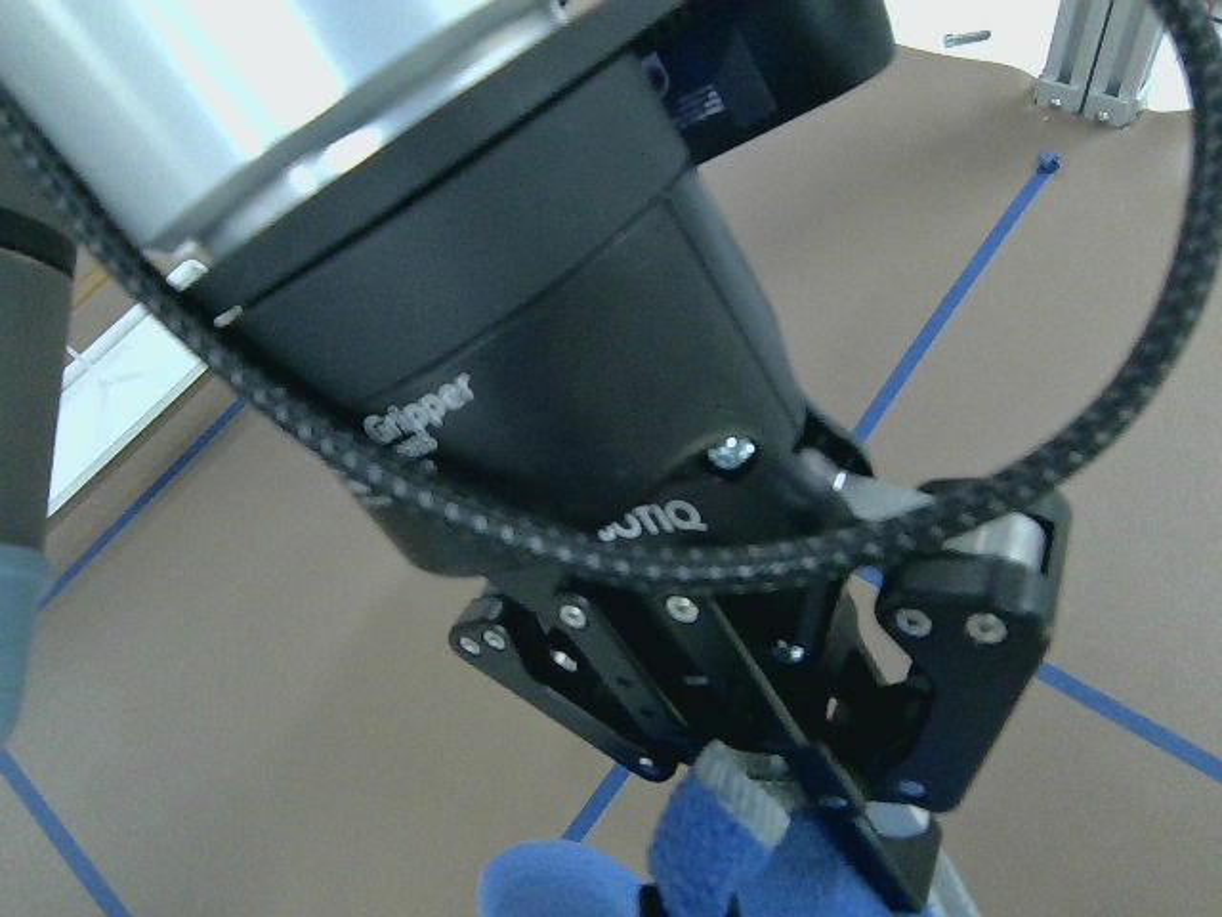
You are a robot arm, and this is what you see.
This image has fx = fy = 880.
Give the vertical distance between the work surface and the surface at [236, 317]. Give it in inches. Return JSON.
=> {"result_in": 16.0}
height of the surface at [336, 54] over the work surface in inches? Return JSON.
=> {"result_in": 16.9}
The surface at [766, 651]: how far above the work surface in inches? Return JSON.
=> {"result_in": 13.5}
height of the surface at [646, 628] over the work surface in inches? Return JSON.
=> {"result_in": 13.5}
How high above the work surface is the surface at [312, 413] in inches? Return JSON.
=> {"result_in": 15.6}
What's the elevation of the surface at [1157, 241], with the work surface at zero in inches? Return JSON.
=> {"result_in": 0.0}
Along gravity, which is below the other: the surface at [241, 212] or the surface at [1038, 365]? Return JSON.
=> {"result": "surface at [1038, 365]"}
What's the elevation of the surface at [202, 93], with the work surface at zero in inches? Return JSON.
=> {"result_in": 16.9}
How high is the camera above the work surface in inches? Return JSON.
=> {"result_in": 19.0}
